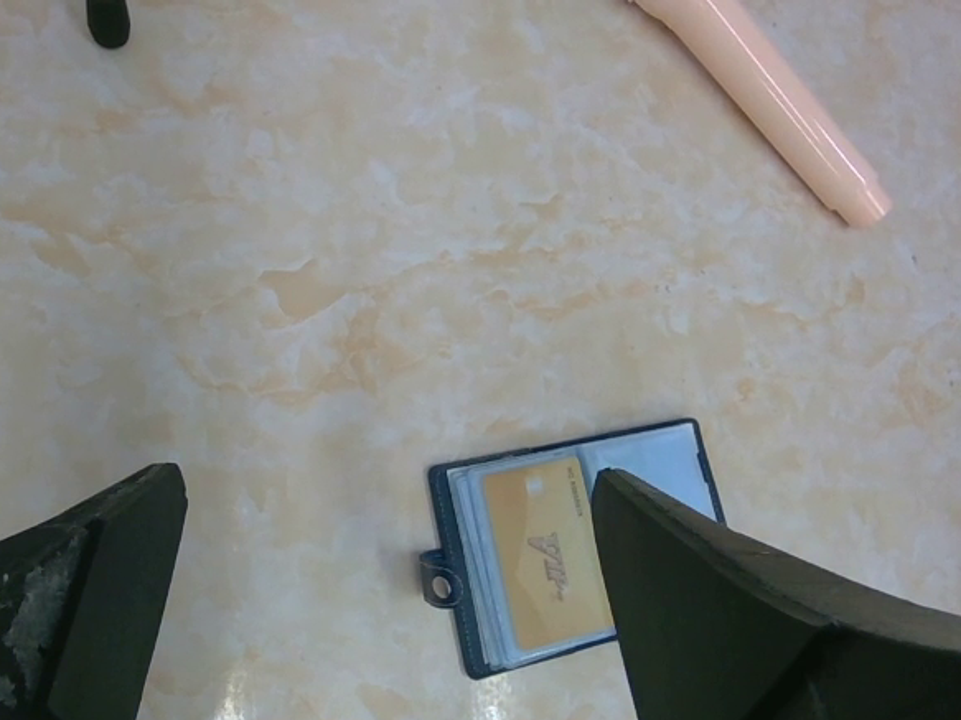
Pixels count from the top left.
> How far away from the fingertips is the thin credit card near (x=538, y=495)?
The thin credit card is 220 millimeters away.
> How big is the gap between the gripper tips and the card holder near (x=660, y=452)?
It measures 268 millimeters.
